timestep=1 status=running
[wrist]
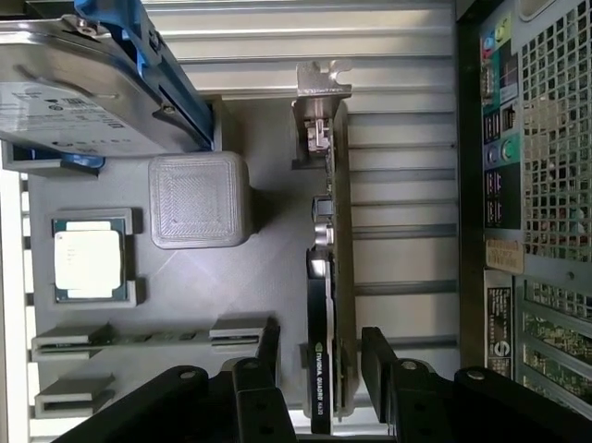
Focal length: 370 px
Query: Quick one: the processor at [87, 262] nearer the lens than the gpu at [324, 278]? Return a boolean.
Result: false
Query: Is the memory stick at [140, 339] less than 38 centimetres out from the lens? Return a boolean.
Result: true
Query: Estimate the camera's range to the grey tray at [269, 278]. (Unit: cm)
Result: 24.7
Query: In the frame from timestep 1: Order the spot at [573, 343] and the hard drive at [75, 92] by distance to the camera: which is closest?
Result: hard drive at [75, 92]
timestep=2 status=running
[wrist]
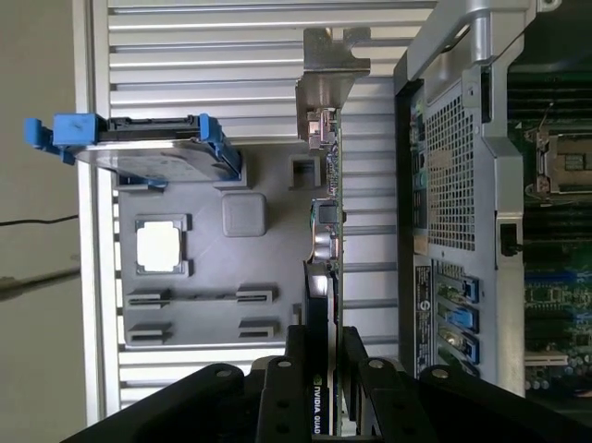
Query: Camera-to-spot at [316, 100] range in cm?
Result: 16.0
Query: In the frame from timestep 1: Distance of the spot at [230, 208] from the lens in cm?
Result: 10.9
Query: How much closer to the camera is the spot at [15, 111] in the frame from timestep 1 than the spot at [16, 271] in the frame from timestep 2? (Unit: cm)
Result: 106.5
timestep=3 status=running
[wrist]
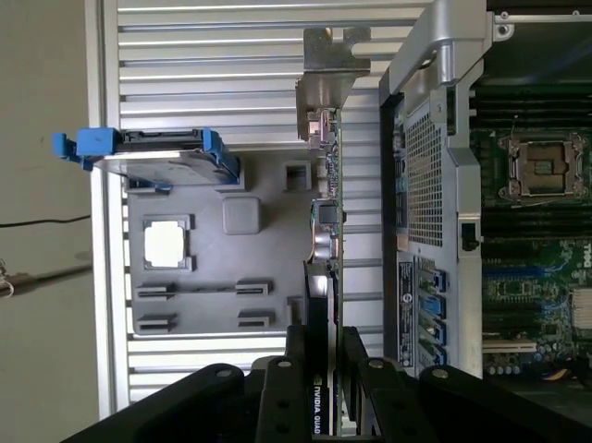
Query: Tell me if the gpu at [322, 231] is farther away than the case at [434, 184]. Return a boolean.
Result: false
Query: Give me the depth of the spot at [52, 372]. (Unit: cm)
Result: 126.3
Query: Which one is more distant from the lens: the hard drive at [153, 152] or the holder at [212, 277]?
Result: holder
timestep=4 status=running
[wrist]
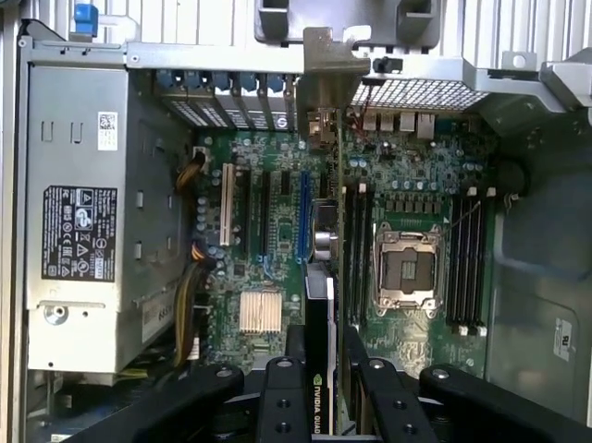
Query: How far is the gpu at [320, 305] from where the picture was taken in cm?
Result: 14.2
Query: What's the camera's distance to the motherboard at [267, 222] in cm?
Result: 38.7
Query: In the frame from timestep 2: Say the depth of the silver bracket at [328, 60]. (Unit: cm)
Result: 13.6
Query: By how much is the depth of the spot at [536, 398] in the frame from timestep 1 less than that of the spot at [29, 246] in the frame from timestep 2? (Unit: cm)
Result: 111.8
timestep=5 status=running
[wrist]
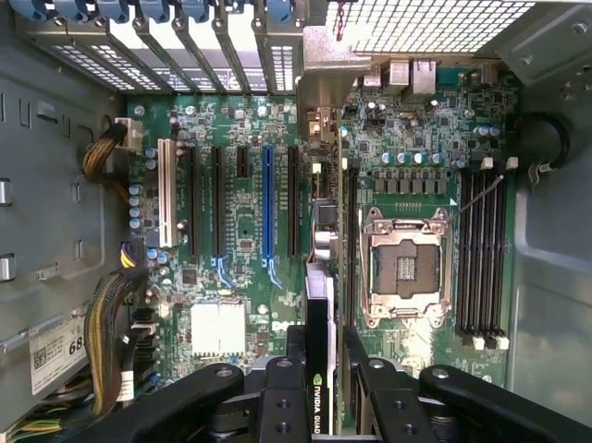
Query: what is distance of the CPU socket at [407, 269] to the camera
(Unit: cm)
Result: 30.5
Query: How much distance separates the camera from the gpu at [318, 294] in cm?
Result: 14.5
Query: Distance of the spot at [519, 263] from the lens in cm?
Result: 30.2
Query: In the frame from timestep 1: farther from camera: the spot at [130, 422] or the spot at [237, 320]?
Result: spot at [237, 320]
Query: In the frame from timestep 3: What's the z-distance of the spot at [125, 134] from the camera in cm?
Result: 26.8
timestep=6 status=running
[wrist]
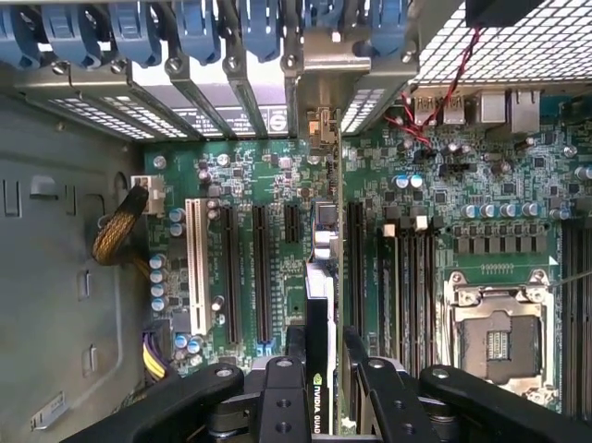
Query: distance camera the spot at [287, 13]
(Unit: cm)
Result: 11.8
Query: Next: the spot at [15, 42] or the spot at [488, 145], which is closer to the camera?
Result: spot at [15, 42]
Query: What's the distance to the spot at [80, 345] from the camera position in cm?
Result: 17.5
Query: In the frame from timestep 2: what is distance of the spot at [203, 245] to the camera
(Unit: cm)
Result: 37.9
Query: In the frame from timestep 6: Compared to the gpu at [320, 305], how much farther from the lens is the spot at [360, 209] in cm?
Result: 8.6
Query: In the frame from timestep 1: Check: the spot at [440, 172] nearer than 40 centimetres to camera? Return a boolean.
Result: true
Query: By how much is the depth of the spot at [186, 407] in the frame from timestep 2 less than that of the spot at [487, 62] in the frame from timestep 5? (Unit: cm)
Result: 18.1
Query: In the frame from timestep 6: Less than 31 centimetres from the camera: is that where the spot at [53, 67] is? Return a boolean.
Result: true
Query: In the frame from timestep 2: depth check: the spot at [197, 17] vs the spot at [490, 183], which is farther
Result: spot at [197, 17]
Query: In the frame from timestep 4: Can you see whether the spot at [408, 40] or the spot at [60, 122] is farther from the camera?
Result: spot at [408, 40]
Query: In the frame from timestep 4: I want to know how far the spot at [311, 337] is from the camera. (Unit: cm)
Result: 14.4
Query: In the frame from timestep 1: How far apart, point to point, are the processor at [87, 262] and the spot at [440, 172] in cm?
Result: 24.1
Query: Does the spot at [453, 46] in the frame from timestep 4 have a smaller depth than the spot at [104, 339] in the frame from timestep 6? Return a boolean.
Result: false
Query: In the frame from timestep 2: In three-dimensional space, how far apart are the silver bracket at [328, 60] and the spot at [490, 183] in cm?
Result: 13.9
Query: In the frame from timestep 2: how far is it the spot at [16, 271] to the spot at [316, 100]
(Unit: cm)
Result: 143.7
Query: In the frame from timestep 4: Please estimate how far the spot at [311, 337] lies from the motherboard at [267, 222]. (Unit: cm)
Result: 24.9
